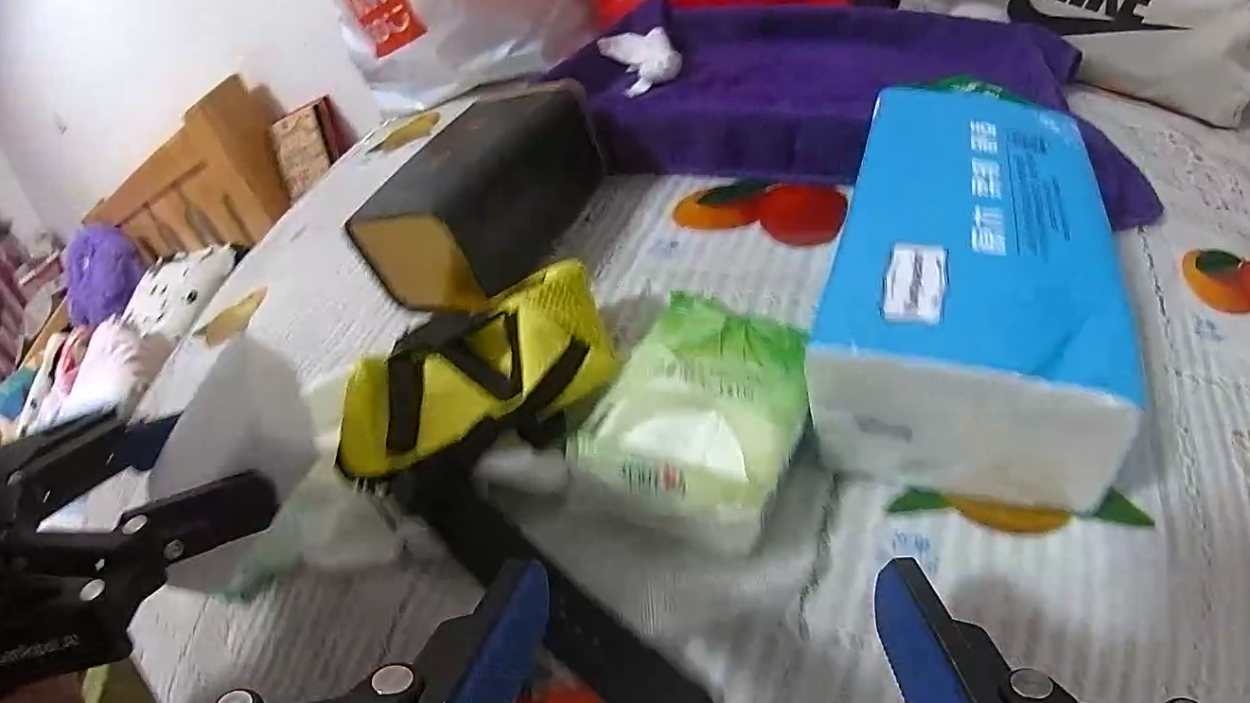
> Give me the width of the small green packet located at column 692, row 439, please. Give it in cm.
5.5 cm
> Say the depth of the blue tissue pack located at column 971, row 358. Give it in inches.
4.9 in
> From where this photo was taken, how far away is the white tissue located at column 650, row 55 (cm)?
37.9 cm
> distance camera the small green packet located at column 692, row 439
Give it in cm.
15.2 cm
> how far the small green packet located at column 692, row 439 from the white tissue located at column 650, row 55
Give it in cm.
36.1 cm
